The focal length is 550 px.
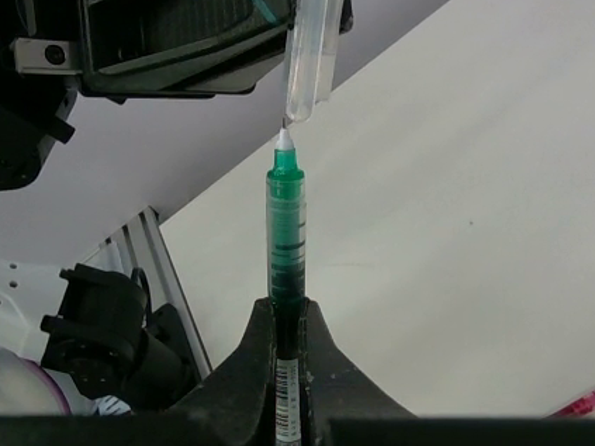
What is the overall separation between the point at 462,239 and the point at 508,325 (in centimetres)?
9.3

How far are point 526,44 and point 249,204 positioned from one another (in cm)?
35.1

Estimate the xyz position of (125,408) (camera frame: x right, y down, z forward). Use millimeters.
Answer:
(-172, 186, 543)

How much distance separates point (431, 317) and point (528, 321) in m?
0.074

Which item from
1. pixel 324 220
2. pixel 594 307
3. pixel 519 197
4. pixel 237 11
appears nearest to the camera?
pixel 237 11

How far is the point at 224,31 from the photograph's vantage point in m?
0.135

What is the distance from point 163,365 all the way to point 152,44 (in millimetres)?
373

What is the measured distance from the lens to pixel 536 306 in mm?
397

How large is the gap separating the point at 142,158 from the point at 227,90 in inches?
23.32

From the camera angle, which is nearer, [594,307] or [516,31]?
[594,307]

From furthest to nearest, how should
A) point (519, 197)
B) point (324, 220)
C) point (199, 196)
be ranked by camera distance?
point (199, 196) → point (324, 220) → point (519, 197)

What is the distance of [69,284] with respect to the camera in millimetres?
438

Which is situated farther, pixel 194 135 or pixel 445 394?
pixel 194 135

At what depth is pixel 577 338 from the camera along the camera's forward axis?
369mm

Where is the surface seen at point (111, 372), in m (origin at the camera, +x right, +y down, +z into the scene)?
(-0.146, 0.117, 0.427)

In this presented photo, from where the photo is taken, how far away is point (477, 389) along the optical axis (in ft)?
1.251

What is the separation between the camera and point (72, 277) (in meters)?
0.437

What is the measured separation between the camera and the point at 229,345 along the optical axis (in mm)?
527

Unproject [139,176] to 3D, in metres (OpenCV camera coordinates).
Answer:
(-0.213, -0.062, 0.745)

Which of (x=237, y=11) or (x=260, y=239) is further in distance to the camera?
(x=260, y=239)

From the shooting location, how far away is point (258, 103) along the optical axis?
760mm

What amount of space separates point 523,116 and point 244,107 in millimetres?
374

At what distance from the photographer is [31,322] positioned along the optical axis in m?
0.403
